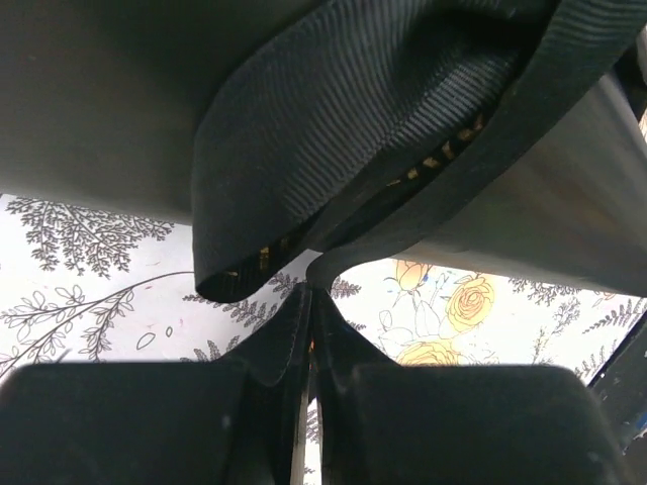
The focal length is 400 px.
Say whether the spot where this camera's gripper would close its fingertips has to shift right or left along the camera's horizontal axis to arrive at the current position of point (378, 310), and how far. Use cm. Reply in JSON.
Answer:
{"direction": "right", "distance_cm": 2.9}

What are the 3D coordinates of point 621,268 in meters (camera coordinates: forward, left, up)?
(0.172, -0.134, -0.010)

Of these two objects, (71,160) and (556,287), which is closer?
(71,160)

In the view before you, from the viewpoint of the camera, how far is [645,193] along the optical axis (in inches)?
5.73

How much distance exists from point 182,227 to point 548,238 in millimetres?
133

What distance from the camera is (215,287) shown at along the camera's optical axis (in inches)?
3.32

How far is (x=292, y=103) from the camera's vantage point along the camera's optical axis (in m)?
0.06

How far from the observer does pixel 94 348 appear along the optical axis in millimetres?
145

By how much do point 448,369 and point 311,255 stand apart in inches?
4.87

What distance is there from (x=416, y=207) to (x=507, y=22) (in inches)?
1.61

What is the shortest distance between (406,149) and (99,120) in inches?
2.20

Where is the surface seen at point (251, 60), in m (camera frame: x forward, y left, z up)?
(0.066, 0.011, 0.031)

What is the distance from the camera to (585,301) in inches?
8.37

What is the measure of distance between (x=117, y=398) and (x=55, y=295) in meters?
0.13

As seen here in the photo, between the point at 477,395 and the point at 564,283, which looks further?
the point at 564,283

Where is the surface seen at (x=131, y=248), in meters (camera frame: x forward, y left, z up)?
(0.138, 0.064, -0.001)

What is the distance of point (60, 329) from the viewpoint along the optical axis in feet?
0.46

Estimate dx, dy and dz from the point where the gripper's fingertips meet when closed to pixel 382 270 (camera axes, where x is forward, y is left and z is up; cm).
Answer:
(2.0, -3.0, 0.8)

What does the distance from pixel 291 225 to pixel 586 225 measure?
12.6 centimetres

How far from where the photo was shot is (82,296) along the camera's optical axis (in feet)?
0.46

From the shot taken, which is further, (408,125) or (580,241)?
(580,241)

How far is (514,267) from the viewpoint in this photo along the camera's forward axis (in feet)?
0.52

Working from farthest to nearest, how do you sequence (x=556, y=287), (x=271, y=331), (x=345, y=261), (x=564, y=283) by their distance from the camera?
(x=556, y=287), (x=564, y=283), (x=345, y=261), (x=271, y=331)

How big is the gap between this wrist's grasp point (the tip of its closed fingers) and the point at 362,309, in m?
0.03

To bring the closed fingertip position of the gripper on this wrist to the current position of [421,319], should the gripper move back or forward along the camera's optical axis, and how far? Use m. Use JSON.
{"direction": "forward", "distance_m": 0.035}

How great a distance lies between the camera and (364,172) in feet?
0.25

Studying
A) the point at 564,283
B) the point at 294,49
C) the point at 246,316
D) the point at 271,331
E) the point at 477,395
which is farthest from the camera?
the point at 564,283
